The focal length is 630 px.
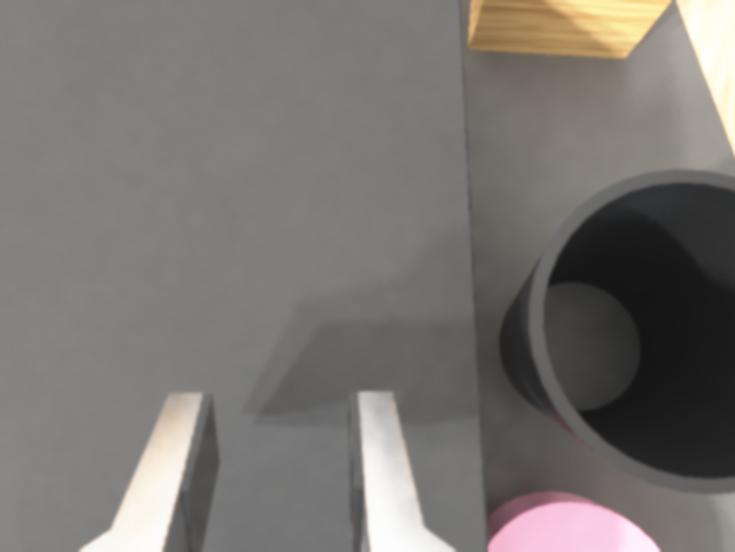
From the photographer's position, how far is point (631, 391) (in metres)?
0.206

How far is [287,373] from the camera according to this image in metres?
0.157

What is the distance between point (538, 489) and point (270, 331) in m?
0.110

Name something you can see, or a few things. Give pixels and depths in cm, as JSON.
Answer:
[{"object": "box", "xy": [149, 264], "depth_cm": 16.1}, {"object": "cup", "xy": [676, 331], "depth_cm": 19.4}]

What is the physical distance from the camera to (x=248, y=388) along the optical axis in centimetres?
15.6

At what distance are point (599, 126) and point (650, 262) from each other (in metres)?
0.066

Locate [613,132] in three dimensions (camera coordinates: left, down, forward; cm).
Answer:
(-8.7, -5.1, 22.9)

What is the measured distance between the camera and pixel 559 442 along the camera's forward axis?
0.693 ft

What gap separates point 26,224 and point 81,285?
2.3 cm

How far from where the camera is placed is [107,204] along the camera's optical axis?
16.4 centimetres

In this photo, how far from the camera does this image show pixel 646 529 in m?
0.207

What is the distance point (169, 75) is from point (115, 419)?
93mm

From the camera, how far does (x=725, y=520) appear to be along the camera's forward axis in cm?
20.8

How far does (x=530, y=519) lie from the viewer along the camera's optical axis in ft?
0.620

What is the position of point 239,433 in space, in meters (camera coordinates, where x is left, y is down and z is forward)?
(0.032, 0.039, 0.154)
